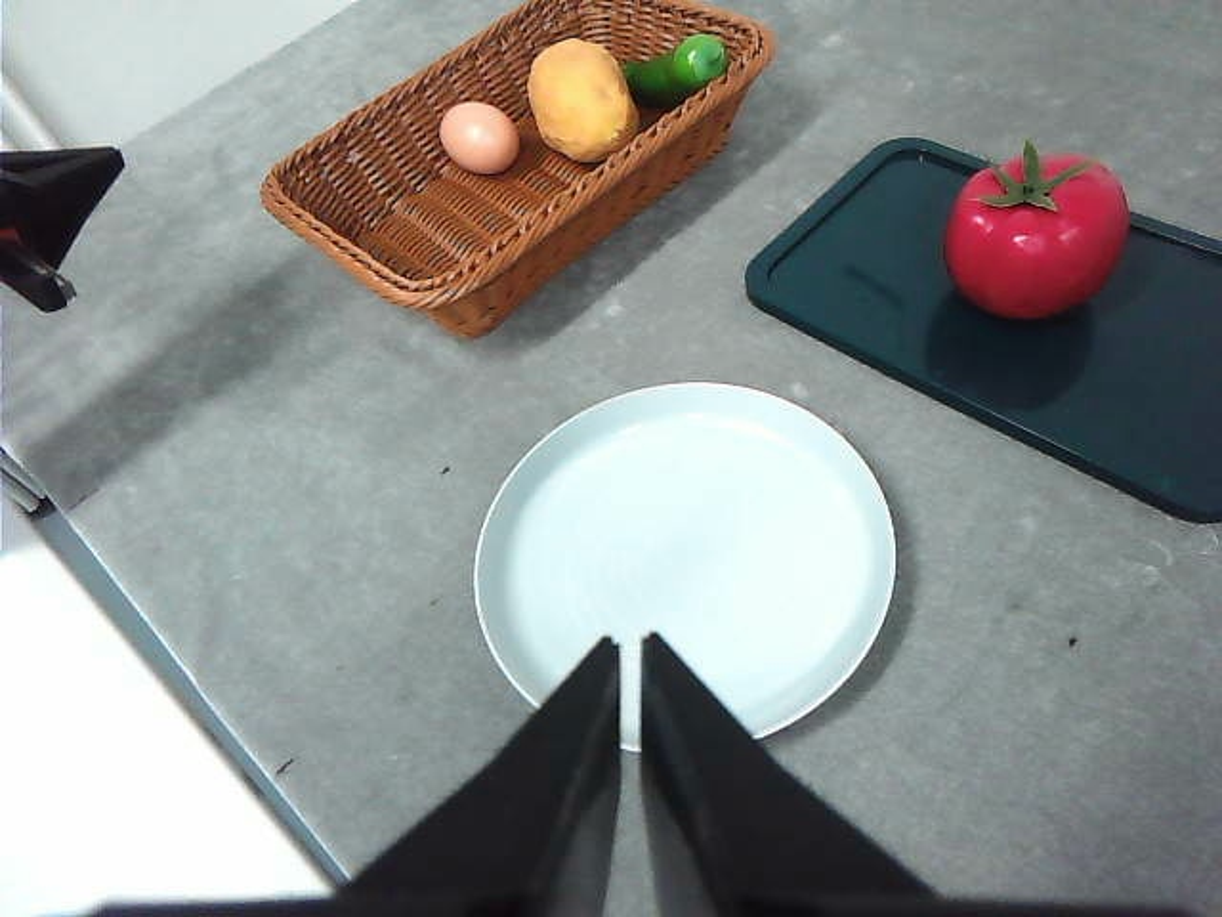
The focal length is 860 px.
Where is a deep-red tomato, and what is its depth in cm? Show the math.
Pixel: (1035, 234)
Opposite edges: (959, 195), (1111, 271)
Apparent span = sqrt((1111 - 959)^2 + (271 - 195)^2) = 170 px
Actual span: about 7.7 cm
Distance from the camera = focal length * actual span / apparent span = 860 * 7.7 / 170 = 39.0 cm
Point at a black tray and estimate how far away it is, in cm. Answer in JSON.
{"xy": [898, 268], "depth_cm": 47.5}
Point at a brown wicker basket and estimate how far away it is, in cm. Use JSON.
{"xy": [365, 201], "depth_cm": 57.2}
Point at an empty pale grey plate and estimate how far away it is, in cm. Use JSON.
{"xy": [575, 497], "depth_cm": 42.2}
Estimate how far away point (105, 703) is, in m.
0.407
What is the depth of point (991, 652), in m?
0.347
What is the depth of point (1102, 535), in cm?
36.8
